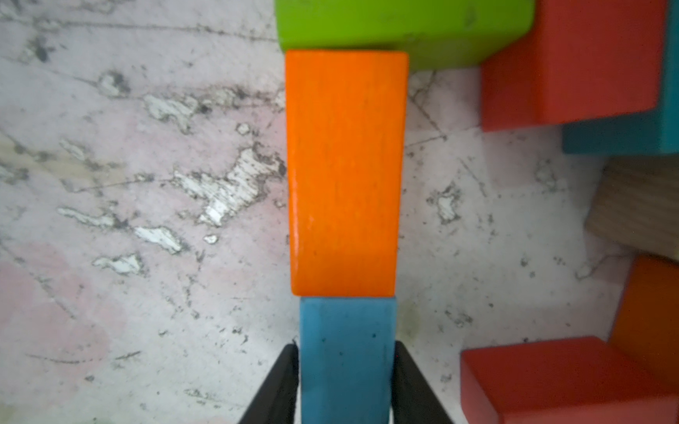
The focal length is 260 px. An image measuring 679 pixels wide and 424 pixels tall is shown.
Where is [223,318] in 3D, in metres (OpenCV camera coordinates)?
(-0.047, 0.041, 0.107)

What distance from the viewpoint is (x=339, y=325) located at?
0.249 feet

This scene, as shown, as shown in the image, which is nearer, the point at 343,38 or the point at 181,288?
the point at 343,38

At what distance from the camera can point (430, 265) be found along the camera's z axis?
104mm

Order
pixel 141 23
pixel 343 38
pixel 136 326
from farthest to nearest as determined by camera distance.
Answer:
pixel 136 326 > pixel 141 23 > pixel 343 38

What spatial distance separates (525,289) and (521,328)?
0.017 m

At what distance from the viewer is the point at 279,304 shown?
4.18 inches

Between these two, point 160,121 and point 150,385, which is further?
point 150,385

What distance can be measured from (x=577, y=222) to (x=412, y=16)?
97mm

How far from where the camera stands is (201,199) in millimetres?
97

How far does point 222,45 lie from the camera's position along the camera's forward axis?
8.7cm

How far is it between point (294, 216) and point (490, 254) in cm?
8.1

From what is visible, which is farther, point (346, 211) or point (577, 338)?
point (577, 338)

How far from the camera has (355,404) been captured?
8.1 centimetres

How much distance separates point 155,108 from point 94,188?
0.037m

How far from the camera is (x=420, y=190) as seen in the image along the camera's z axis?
9.8 cm

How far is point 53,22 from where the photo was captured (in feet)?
0.280

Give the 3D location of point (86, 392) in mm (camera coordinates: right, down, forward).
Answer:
(-109, 72, 113)

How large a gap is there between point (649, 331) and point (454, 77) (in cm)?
11.5

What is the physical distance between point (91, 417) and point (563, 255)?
0.210 meters

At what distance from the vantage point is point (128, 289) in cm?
10.4

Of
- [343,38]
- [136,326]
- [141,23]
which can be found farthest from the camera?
[136,326]

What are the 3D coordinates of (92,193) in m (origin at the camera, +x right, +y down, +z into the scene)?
(-0.091, -0.006, 0.096)
